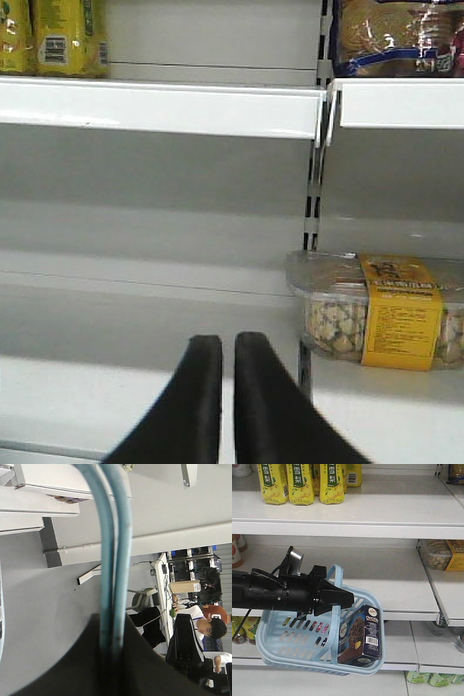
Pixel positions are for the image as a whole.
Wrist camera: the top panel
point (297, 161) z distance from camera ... 29.1 inches
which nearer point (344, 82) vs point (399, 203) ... point (344, 82)
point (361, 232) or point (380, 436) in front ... point (380, 436)
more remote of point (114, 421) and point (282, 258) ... point (282, 258)
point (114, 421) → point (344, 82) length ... 14.2 inches
